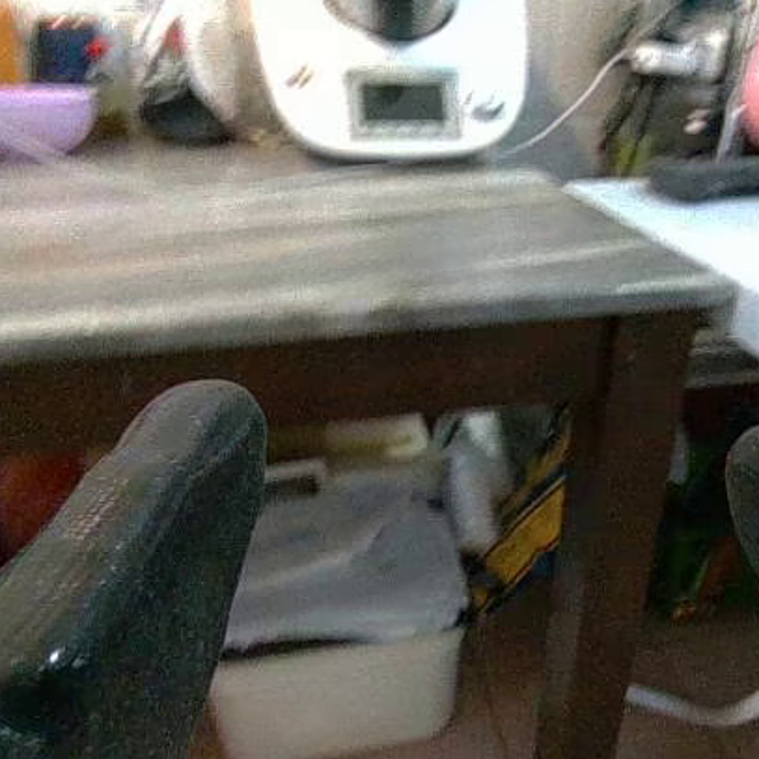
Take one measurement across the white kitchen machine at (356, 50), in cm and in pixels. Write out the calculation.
Physical span ≈ 28.4 cm
Edge pixels: (258, 50), (526, 50)
Apparent span = 526 - 258 = 268 px
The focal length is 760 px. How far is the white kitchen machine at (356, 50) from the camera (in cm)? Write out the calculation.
Distance from the camera = focal length · physical span / apparent span = 760 · 28.4 / 268 = 80.5 cm
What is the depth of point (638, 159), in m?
1.030
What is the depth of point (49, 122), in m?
0.787
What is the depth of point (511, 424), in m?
1.135
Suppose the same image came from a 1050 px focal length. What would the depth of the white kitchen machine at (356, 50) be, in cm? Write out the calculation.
Distance from the camera = focal length · physical span / apparent span = 1050 · 28.4 / 268 = 111.3 cm
